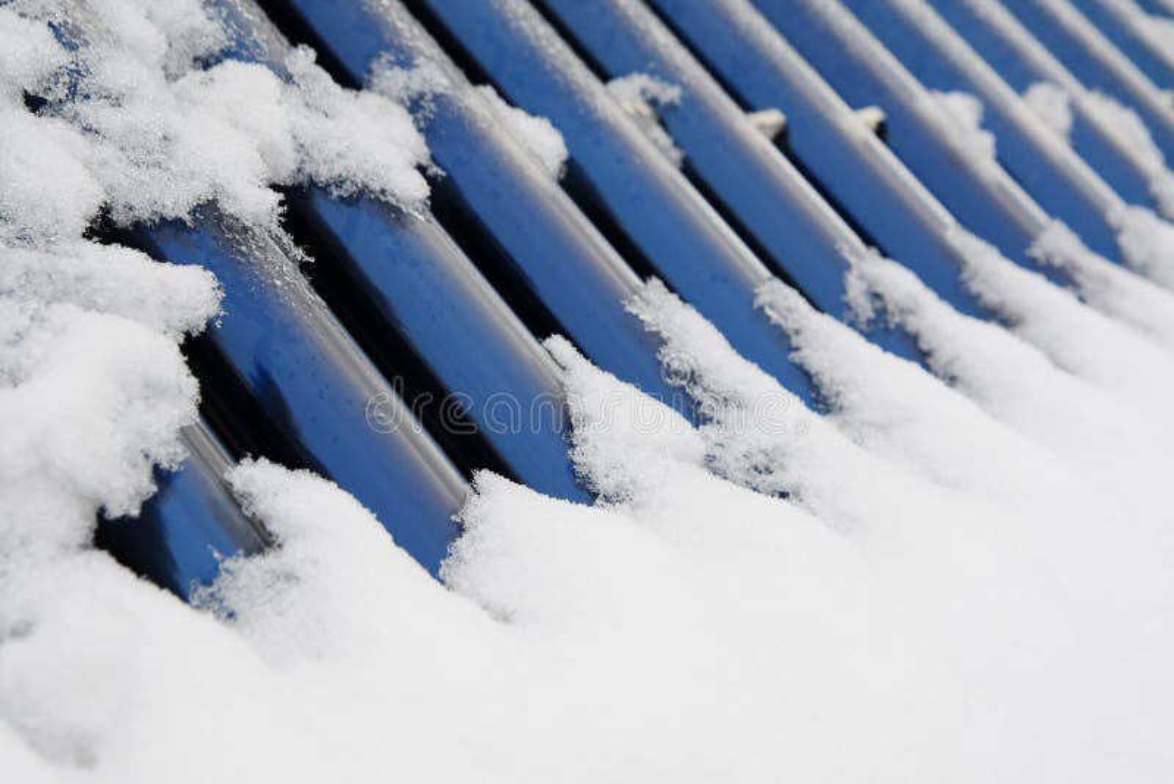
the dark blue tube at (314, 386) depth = 24 in.
